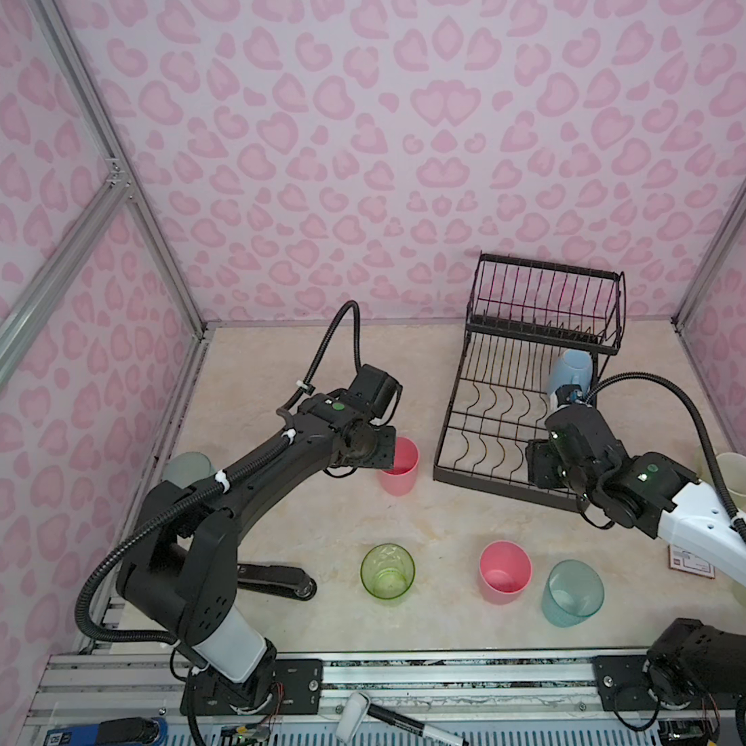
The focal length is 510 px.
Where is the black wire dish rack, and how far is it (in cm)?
(542, 335), 87.0 cm
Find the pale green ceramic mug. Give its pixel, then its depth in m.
(744, 479), 0.872 m
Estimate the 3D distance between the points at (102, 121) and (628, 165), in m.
0.943
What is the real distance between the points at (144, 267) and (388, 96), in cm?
60.6
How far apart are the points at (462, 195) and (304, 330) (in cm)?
48.4
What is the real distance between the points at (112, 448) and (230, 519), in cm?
62.0
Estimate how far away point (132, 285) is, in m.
1.008
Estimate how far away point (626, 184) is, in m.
0.999
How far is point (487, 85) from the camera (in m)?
0.866
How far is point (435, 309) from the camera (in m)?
1.241
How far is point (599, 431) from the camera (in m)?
0.600
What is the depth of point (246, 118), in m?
0.900
